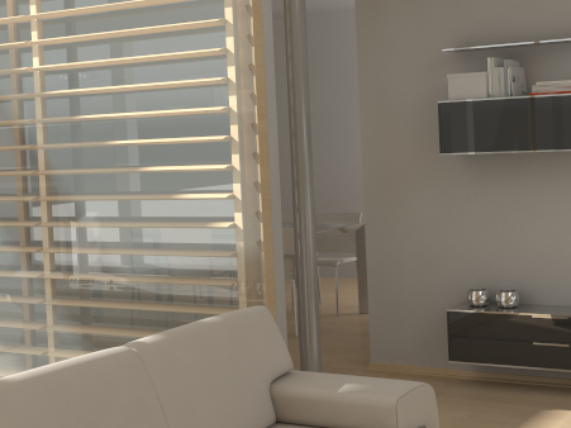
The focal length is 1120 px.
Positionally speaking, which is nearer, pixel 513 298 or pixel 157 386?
pixel 157 386

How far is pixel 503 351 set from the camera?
6.41 metres

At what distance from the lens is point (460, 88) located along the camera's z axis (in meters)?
6.42

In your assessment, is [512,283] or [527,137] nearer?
[527,137]

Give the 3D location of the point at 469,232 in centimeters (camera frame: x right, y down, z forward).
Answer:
(109, 11, 677)

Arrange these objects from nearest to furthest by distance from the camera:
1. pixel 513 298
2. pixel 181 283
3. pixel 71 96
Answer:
pixel 71 96 → pixel 181 283 → pixel 513 298

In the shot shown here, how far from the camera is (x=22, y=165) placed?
4.40 meters

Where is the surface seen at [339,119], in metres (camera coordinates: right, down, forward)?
(0.55, -0.96, 11.41)

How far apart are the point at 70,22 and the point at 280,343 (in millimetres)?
1597

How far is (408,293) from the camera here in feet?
23.0

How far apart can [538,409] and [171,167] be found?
238 cm

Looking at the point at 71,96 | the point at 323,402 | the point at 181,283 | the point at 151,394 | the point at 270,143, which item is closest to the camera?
the point at 151,394

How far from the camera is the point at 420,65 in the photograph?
6830 millimetres

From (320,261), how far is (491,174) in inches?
112

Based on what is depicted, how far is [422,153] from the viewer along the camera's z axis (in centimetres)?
688

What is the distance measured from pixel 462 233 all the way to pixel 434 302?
46cm

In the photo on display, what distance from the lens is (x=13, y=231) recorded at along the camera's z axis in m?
4.37

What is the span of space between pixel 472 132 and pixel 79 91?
2.56 m

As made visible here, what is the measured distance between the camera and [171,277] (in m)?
5.27

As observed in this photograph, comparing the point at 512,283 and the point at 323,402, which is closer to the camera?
the point at 323,402

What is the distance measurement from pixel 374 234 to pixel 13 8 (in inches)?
131

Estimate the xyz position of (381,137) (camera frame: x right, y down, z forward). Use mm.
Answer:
(596, -477, 7006)

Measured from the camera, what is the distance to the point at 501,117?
629 centimetres
